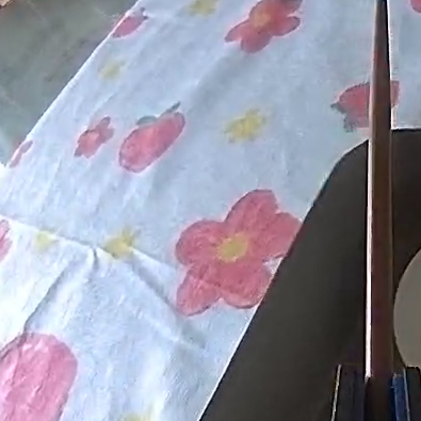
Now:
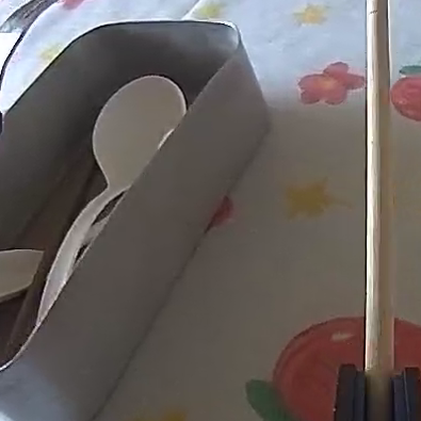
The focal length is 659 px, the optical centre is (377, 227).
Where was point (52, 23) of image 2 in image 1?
[233, 75]
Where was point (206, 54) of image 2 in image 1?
out of view
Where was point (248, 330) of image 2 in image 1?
out of view
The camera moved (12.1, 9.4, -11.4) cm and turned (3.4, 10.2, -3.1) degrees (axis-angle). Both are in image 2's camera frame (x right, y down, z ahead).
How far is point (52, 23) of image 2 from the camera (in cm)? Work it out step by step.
Match in image 1: (233, 75)
Lens distortion: too large to triangulate
Depth ≈ 48.8 cm
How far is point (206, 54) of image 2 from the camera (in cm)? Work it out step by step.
Match in image 1: out of view, so can't triangulate
Depth ≈ 33.1 cm
